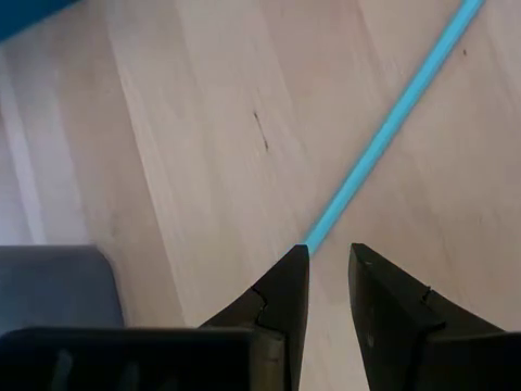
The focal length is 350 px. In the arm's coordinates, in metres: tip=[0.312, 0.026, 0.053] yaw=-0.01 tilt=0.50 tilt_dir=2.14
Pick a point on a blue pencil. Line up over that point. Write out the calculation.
Blue pencil: pixel (334, 210)
Going straight down, the gripper lands at: (357, 246)
Offset right in the image: about -0.010 m
Offset up in the image: about 0.017 m
Image right, in the arm's axes = (cos(yaw), sin(yaw)) = (cos(-0.01), sin(-0.01)) = (1.000, -0.010)
Image up, in the arm's axes = (-sin(yaw), cos(yaw)) = (0.010, 1.000)
Move = offset right * image right + offset up * image up = -0.010 * (1.000, -0.010) + 0.017 * (0.010, 1.000) = (-0.010, 0.017) m
New position = tip + move = (0.312, 0.026) + (-0.010, 0.017) = (0.302, 0.043) m
Distance to move = sqrt((-0.010)^2 + 0.017^2) = 0.01972 m
Lined up before the move (within 0.02 m)? 0.01972 < 0.02, so yes
